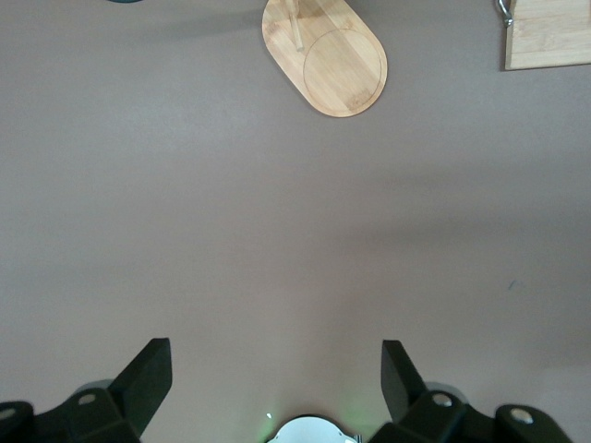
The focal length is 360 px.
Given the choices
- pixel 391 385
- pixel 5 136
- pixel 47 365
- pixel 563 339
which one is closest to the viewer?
pixel 391 385

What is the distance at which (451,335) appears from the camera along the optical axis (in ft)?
2.162

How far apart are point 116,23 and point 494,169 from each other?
647 millimetres

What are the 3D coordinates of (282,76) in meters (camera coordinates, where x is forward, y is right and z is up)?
(0.563, -0.026, 0.236)

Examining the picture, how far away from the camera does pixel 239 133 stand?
1.923 feet

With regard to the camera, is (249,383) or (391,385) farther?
(249,383)

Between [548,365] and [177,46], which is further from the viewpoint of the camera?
[548,365]

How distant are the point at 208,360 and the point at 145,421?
1.993 ft

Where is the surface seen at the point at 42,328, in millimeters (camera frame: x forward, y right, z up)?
(682, -492, -198)

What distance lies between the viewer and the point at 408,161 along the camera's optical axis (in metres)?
0.588

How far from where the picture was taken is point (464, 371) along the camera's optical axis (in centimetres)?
67.6

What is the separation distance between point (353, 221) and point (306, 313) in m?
0.192

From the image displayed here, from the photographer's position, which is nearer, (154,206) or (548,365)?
(154,206)

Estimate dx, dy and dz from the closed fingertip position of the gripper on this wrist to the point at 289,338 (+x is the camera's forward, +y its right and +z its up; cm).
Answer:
(50.7, -0.6, -14.9)

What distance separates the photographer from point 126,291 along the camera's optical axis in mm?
659

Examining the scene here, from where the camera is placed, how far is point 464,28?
1.768 feet

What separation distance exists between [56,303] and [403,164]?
68.0 centimetres

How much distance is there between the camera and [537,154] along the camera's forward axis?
578 millimetres

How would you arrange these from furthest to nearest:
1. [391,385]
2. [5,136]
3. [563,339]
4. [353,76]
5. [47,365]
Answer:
[47,365], [563,339], [5,136], [353,76], [391,385]

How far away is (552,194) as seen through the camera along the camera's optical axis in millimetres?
592

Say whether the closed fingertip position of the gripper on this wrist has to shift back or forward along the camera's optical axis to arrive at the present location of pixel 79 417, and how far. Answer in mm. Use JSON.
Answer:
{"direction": "back", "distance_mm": 68}

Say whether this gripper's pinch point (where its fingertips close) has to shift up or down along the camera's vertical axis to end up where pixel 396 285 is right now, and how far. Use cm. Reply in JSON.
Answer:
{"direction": "down", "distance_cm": 4.5}

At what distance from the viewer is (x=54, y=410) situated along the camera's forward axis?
0.108 m

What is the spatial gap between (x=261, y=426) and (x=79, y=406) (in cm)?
71.6

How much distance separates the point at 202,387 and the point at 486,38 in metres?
0.787

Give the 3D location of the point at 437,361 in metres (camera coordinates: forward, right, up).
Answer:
(0.673, 0.262, -0.257)

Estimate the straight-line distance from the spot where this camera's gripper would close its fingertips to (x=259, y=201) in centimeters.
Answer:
46.2
